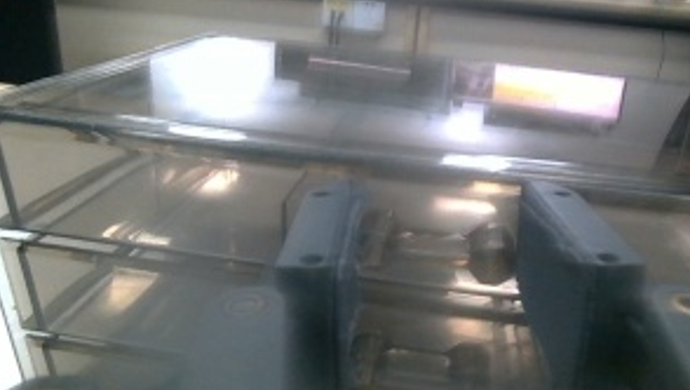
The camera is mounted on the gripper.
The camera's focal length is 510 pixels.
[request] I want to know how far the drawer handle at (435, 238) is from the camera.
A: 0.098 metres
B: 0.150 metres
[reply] A: 0.098 metres
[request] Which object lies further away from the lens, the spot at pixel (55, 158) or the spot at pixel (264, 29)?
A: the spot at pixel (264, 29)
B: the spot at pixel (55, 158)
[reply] A: the spot at pixel (264, 29)
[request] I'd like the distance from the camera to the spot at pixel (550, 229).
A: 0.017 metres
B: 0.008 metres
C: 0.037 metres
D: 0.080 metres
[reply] D: 0.080 metres
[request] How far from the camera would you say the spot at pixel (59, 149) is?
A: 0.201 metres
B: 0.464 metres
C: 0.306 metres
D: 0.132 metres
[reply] D: 0.132 metres
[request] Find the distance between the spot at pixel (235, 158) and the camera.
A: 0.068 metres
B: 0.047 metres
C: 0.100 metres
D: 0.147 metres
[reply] C: 0.100 metres
